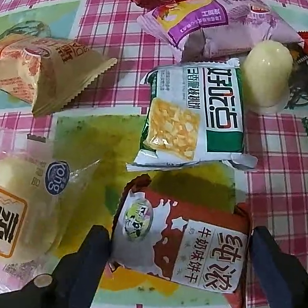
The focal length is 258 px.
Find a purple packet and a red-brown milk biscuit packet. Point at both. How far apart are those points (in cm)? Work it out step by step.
Purple packet: pixel (220, 21), depth ≈ 14.0 cm
Red-brown milk biscuit packet: pixel (178, 244), depth ≈ 11.0 cm
Gap in the image plane ≈ 12.7 cm
Depth gap = 14.0 - 11.0 = 3.0 cm
Total distance = √(gap in the image plane² + depth gap²) = √(12.7² + 3.0²) = 13.0 cm
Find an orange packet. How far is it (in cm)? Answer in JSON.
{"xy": [36, 73], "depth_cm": 12.0}
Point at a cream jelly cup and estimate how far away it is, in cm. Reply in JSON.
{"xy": [266, 73], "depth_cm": 14.0}
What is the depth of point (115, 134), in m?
0.154
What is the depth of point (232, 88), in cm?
13.8
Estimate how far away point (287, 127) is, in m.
0.162
